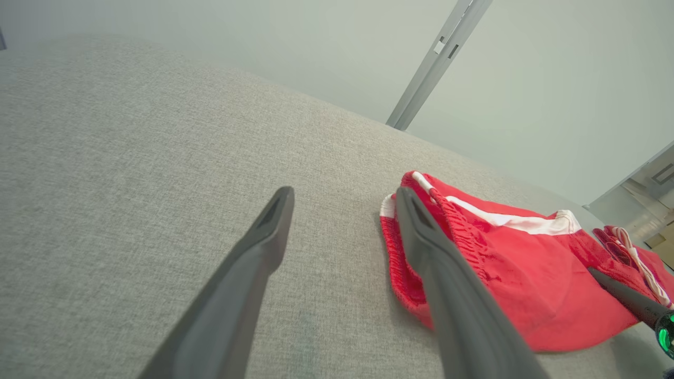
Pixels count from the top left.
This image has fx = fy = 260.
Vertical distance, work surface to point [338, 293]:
0.0 cm
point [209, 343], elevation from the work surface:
9.1 cm
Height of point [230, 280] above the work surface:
9.0 cm
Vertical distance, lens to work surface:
15.9 cm
